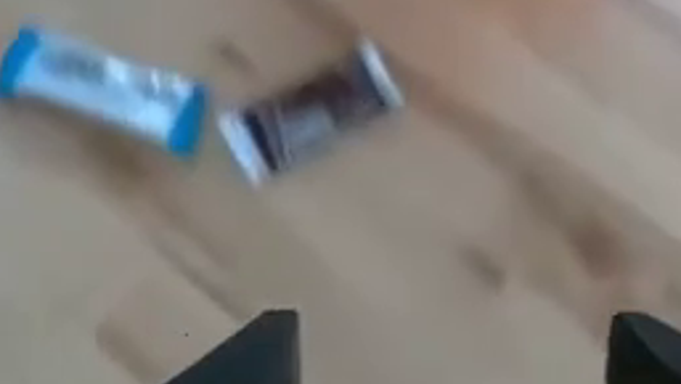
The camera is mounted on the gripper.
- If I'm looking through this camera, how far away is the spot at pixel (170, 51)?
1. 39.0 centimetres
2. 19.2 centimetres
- 1
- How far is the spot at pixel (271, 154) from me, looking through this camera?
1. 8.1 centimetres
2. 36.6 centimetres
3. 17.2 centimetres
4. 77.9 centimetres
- 2
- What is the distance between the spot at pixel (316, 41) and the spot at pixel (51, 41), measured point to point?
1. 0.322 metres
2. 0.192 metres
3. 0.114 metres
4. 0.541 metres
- 3
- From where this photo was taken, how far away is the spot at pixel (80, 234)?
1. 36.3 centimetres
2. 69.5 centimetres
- 1
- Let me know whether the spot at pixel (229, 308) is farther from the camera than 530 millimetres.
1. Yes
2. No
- 2
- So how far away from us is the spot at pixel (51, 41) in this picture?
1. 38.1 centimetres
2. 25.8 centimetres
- 1
